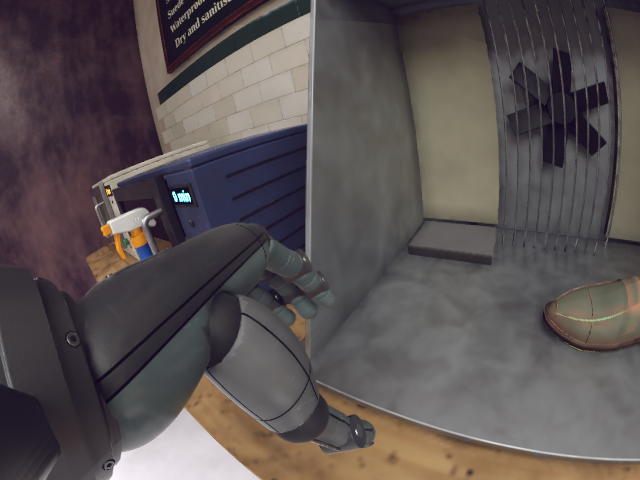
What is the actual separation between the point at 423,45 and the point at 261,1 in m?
0.57

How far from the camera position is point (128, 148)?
127.8 centimetres

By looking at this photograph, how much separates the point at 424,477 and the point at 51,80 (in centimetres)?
194.1

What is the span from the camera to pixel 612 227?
331mm

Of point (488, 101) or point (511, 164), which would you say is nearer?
point (488, 101)

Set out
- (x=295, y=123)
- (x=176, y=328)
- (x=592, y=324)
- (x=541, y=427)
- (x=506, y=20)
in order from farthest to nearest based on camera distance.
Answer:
1. (x=295, y=123)
2. (x=506, y=20)
3. (x=592, y=324)
4. (x=541, y=427)
5. (x=176, y=328)

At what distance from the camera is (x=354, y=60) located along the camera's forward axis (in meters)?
0.34

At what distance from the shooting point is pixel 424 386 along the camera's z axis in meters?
0.26

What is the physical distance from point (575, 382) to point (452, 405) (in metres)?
0.15

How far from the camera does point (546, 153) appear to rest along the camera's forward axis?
14.69 inches

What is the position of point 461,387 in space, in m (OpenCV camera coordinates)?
(0.151, 0.157, 0.243)

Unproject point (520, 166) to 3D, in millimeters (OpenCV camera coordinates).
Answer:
(390, -143, 435)

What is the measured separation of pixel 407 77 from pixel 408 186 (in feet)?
0.73

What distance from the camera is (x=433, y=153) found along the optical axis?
52.0cm

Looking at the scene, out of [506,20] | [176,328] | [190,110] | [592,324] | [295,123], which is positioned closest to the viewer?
[176,328]

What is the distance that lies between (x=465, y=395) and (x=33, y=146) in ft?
5.96

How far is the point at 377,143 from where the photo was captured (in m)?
0.41

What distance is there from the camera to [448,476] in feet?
0.56

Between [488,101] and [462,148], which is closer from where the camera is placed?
[488,101]

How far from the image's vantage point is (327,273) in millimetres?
336

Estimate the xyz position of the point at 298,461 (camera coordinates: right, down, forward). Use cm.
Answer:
(-2.1, 22.1, 21.8)

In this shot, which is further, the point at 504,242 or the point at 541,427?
the point at 504,242

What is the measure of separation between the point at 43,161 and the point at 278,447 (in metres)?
1.63
